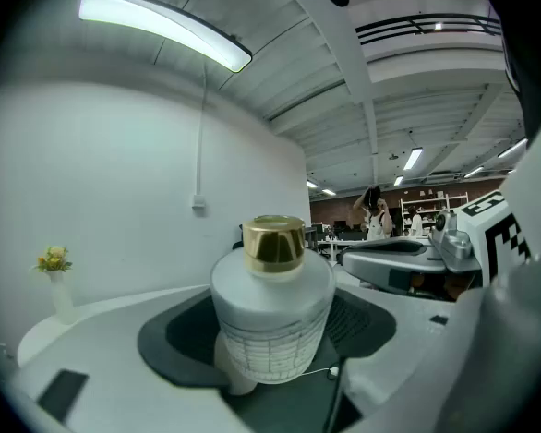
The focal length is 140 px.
Which has more distance from the camera: the surface at (202, 223) or the surface at (239, 102)? The surface at (239, 102).
Quick sanity check: the surface at (174, 201) more than 2 m out from the camera? Reply YES or NO. NO.
In this picture, how far from the camera is the surface at (220, 248) (metres)? Around 1.15 m.
Quick one: depth of the surface at (389, 135) (metres)? Around 2.19 m.
Give the 3D distance separating the surface at (239, 102) and the surface at (389, 135). Report lengths in metres. Around 3.04 m.
What depth would a depth sensor at the camera report for the surface at (362, 102) (metres)? Around 1.49 m.
does the camera sit more than 0.85 m from the surface at (223, 114)
Reply YES or NO. YES.
